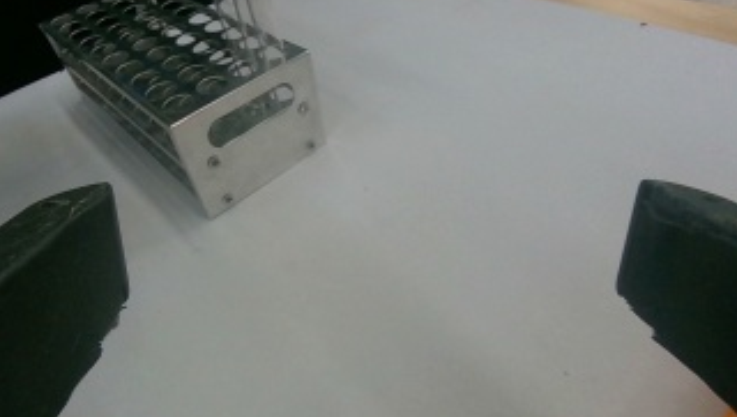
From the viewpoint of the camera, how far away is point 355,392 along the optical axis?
0.745 ft

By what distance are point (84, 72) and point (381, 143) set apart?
23.7cm

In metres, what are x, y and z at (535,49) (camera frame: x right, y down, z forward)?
(0.135, -0.130, 0.415)

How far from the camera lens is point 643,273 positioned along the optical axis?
8.1 centimetres

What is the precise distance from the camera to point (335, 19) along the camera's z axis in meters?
0.498

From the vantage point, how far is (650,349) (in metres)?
0.229

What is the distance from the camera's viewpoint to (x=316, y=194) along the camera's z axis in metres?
0.322

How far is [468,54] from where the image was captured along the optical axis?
0.422 m

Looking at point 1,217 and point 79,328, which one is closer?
point 79,328

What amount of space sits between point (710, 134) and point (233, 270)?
0.302 m

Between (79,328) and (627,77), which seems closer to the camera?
(79,328)

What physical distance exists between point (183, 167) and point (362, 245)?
0.382 ft

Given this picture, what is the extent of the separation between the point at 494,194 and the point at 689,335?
0.766 ft

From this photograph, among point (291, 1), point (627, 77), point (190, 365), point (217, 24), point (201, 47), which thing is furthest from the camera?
point (291, 1)

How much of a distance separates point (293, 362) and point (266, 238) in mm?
86

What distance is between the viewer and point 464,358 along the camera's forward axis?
0.768ft

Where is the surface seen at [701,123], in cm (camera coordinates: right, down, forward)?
(21.1, -5.4, 33.0)

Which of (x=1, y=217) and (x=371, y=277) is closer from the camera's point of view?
(x=371, y=277)

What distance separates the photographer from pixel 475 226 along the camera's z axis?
289 millimetres

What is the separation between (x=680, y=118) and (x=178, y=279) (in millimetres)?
332

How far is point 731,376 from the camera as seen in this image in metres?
0.070

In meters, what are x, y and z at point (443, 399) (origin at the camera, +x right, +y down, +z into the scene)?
(0.032, 0.084, 0.221)

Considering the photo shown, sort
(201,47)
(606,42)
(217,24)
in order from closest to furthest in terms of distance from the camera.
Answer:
1. (201,47)
2. (217,24)
3. (606,42)
